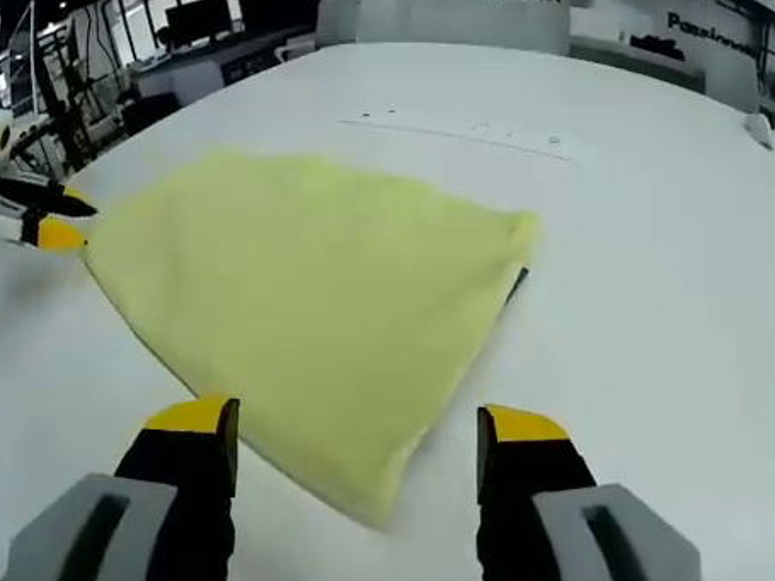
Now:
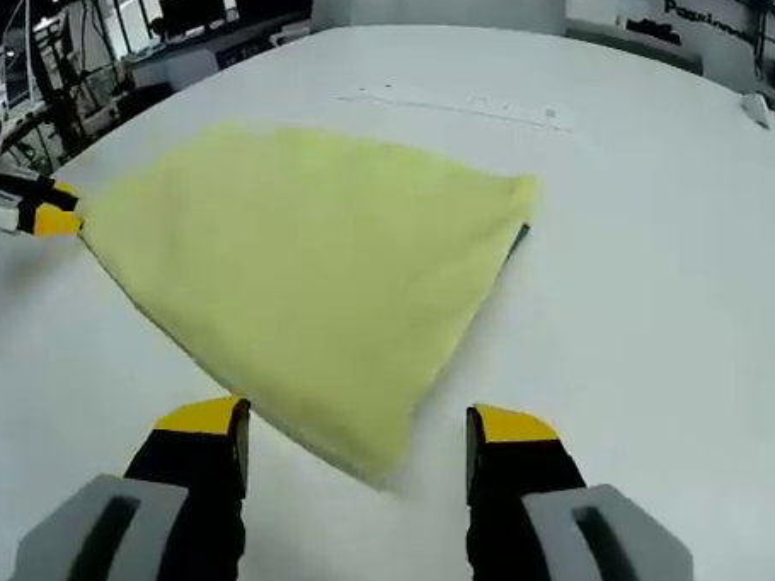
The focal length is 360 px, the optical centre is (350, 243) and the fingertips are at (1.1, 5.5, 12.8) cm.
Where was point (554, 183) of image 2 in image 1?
[556, 214]
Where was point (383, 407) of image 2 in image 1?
[382, 453]
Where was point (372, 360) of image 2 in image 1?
[371, 407]
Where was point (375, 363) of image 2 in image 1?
[374, 410]
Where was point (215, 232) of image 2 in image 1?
[215, 263]
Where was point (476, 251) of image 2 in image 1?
[475, 294]
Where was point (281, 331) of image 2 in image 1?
[278, 371]
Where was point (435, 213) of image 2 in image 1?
[435, 252]
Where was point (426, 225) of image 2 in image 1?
[426, 265]
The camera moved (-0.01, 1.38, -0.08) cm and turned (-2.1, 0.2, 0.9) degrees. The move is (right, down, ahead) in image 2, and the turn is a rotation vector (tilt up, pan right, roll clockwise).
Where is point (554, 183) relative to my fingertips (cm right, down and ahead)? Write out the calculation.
In image 1: (556, 214)
Lens distortion: too large to triangulate
Depth ≈ 22.9 cm
Right of the camera ≈ 14.8 cm
Down from the camera ≈ -4.4 cm
From the fingertips = (right, down, depth) - fingertips = (14.8, -4.4, 22.9) - (1.1, 5.5, 12.8) = (13.7, -9.9, 10.1) cm
Between the fingers? no
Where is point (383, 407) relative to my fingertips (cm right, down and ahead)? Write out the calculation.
In image 1: (382, 453)
Lens distortion: too large to triangulate
Depth ≈ 13.1 cm
Right of the camera ≈ 1.3 cm
Down from the camera ≈ 6.4 cm
From the fingertips = (right, down, depth) - fingertips = (1.3, 6.4, 13.1) - (1.1, 5.5, 12.8) = (0.2, 0.9, 0.3) cm
Between the fingers? yes
